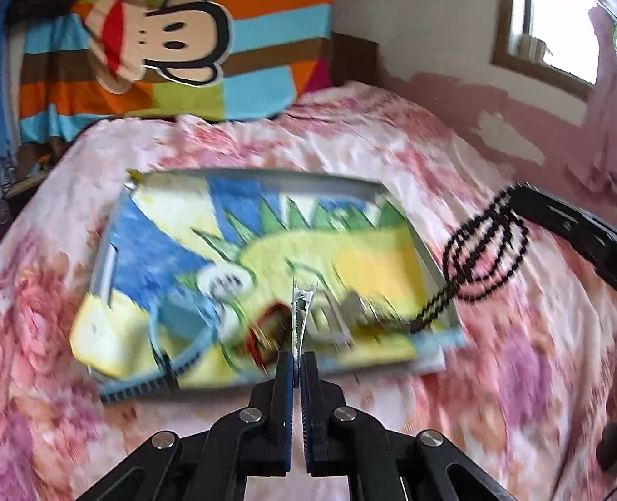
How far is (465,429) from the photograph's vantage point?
19.1cm

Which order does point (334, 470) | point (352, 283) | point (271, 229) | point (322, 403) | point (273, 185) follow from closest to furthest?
point (334, 470) → point (322, 403) → point (352, 283) → point (271, 229) → point (273, 185)

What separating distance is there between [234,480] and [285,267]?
0.822 feet

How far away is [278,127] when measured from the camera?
785mm

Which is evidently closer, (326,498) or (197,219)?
(326,498)

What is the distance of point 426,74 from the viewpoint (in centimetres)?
125.8

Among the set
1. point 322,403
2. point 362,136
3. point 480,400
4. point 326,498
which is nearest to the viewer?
point 322,403

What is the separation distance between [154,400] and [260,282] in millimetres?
149

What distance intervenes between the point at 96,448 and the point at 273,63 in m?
1.35

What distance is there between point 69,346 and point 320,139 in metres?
0.75

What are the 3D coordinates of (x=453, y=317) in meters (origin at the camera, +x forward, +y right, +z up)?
(0.267, 0.158, -0.068)

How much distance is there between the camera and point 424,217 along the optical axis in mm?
470

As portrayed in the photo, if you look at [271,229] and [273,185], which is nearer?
[271,229]

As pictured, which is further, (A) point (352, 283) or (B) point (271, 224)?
(B) point (271, 224)

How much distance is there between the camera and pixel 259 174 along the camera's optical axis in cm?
35.1

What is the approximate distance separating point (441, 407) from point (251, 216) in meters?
0.30

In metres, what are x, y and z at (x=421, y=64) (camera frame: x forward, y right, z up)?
(1.271, 0.659, 1.109)

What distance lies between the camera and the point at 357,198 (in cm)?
39.2

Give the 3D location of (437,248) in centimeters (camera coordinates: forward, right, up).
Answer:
(39.4, 19.6, 0.9)

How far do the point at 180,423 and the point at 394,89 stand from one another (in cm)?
193.2

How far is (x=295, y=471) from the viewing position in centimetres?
15.0

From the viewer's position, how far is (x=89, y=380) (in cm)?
16.8

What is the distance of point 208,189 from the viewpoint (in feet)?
1.09
